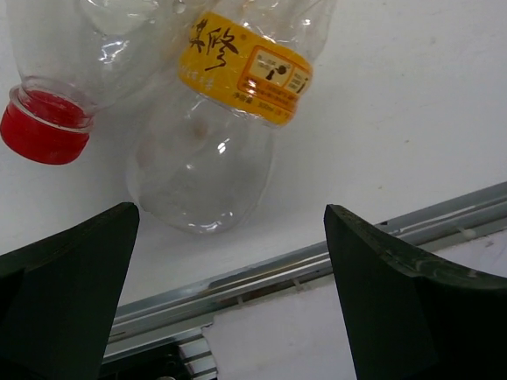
Q1. Can I get the width of the yellow label at pixel (x=232, y=65)? In meters, please. Digits only.
A1. 0.028

Q2. Let me know the length of the yellow label at pixel (x=232, y=65). In meters, please. Digits only.
A2. 0.049

